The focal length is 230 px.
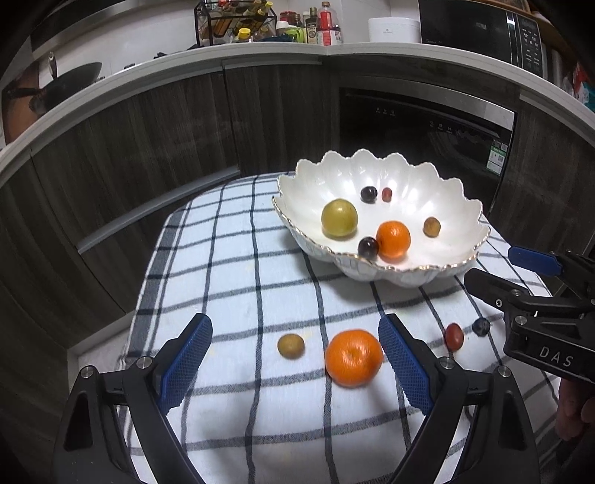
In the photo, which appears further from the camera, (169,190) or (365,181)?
(169,190)

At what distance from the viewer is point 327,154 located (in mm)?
362

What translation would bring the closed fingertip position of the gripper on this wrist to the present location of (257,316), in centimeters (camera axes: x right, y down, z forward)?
(-3.7, 2.9, 9.2)

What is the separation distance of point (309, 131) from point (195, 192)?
455 mm

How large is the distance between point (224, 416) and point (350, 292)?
0.18 metres

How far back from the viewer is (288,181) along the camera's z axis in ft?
1.02

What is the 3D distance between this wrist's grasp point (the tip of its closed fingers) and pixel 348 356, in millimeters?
63

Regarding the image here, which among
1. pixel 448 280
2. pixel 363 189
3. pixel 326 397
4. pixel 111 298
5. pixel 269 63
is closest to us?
pixel 326 397

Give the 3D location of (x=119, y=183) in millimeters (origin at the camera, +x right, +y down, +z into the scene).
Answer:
(-479, -190, 466)

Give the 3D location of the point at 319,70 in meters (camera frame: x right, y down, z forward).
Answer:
(0.088, -0.644, 0.614)

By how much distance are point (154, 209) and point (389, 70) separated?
0.81 meters

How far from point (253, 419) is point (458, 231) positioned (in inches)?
12.91

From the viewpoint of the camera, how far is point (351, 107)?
26.24 inches

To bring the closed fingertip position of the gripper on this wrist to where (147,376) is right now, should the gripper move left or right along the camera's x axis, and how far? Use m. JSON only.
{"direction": "left", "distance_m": 0.052}

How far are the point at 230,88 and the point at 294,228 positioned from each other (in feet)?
1.84

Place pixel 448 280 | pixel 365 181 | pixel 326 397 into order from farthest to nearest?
pixel 365 181, pixel 448 280, pixel 326 397

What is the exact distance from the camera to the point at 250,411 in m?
0.15

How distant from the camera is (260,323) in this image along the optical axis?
8.54 inches

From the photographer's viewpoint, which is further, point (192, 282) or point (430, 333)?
point (192, 282)

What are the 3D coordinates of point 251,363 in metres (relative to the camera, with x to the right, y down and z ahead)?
(-0.039, 0.099, 0.186)

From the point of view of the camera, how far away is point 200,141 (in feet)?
1.83

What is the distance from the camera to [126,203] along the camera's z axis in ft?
1.67

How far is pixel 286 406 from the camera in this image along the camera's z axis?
155 millimetres

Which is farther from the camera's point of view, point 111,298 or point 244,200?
point 111,298

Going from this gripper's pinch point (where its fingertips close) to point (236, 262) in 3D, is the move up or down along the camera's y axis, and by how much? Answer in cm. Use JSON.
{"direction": "up", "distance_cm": 2.3}

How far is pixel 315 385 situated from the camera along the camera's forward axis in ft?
0.55

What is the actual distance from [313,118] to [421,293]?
733 millimetres
